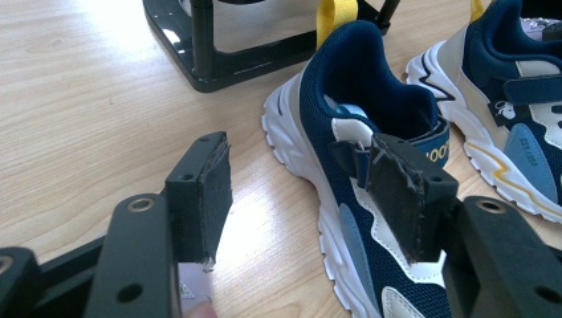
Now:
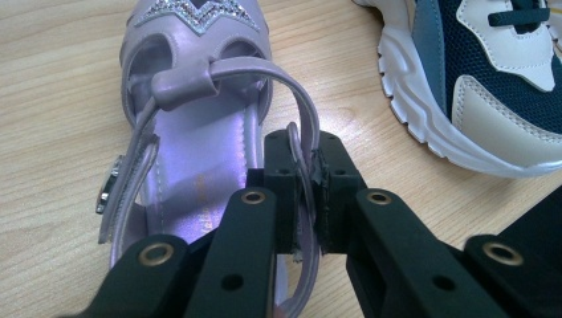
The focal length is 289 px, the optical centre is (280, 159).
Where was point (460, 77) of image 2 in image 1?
[385, 288]
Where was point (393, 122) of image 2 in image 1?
[338, 309]
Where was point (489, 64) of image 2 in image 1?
[407, 277]
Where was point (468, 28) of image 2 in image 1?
[383, 245]
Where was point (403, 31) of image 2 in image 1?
[334, 221]
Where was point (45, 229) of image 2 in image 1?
out of view
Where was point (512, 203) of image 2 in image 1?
out of view
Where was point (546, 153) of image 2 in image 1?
out of view
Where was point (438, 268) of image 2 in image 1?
on the gripper
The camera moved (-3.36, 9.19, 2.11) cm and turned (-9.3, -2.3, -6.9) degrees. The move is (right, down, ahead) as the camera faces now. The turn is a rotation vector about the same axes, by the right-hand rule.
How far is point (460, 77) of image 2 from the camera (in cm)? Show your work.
Match in image 1: (385, 288)
Lens distortion: small
Corrected for the turn = (385, 288) rotated by (9.3, 2.3, 6.9) degrees = (379, 248)
Shift in y = 248 − 77 = 171 px
Pixels from centre = 248 − 159 = 89 px
Depth = (focal length × move down − pixels from centre × move ahead) ÷ shift = (289 × 9.19 − 89 × 2.11) ÷ 171 = (2655.91 − 187.79) ÷ 171 = 2468.12 ÷ 171 = 14.4 cm
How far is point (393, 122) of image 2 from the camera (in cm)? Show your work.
Match in image 1: (338, 309)
Lens distortion: small
Corrected for the turn = (338, 309) rotated by (9.3, 2.3, 6.9) degrees = (331, 261)
Shift in y = 261 − 122 = 139 px
Pixels from centre = 261 − 159 = 102 px
Depth = (focal length × move down − pixels from centre × move ahead) ÷ shift = (289 × 9.19 − 102 × 2.11) ÷ 139 = (2655.91 − 215.22) ÷ 139 = 2440.69 ÷ 139 = 17.6 cm
